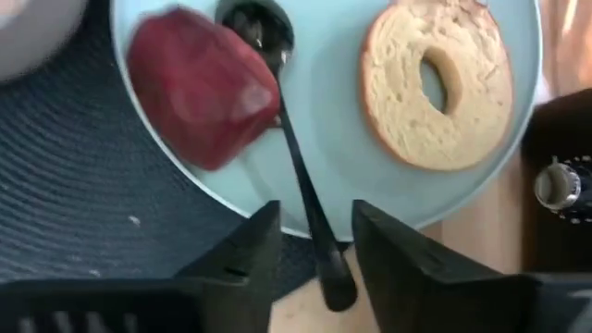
1. In 3D, how far are the fingertips from the bagel? Spell it out.
Thirteen centimetres.
2. Does the extended centerline of the gripper come within 4.9 centimetres of the dark-red fruit?
No.
3. Along the approach vector, what's the offset from the TCP to the metal spoon? Spell it out.
Seven centimetres.
4. What side-to-side motion aligns the claw with the metal spoon? Spell it out.
Left by one centimetre.
